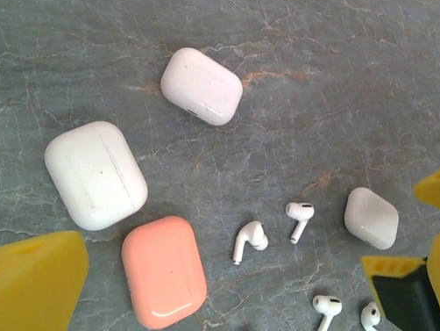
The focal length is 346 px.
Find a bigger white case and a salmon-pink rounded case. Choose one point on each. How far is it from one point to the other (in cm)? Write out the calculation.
Bigger white case: pixel (94, 173), depth: about 19.4 cm
Salmon-pink rounded case: pixel (164, 269), depth: about 20.1 cm
Difference across the image: about 6.8 cm
Depth difference = 20.1 - 19.4 = 0.7 cm
Distance = sqrt(difference across the image^2 + depth difference^2) = sqrt(6.8^2 + 0.7^2) = 6.8 cm
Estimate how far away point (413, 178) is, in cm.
38.8
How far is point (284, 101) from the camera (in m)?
0.31
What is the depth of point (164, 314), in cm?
19.6
